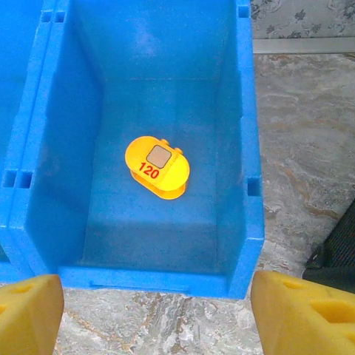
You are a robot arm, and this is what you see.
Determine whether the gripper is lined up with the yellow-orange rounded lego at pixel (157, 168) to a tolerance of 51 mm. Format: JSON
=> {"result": true}
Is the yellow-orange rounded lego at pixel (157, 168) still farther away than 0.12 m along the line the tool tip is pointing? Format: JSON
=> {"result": true}
